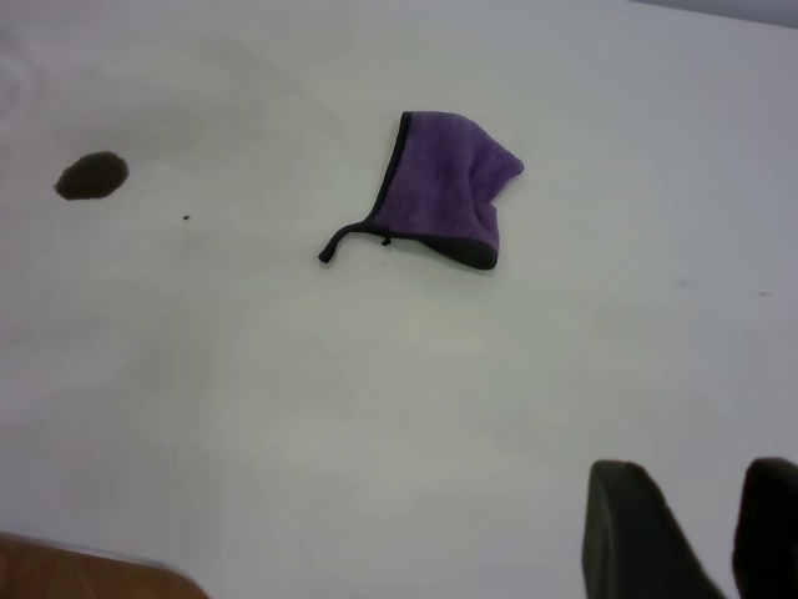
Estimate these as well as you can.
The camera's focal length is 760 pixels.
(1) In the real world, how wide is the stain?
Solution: around 0.052 meters
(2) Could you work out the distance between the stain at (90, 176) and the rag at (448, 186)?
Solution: around 0.272 meters
